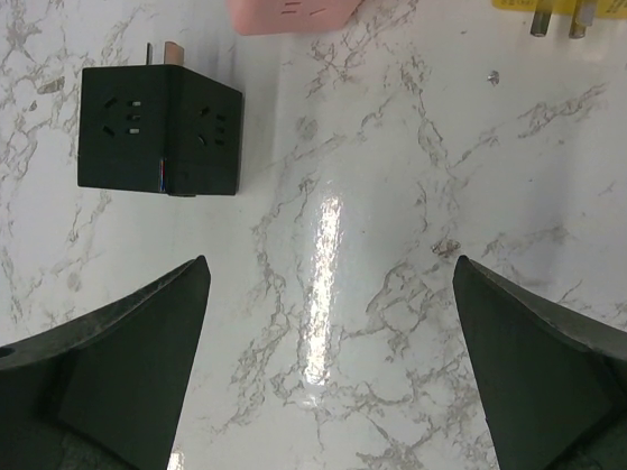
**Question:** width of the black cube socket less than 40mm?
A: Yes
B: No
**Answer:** B

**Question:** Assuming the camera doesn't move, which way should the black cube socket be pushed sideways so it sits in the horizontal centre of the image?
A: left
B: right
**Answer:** B

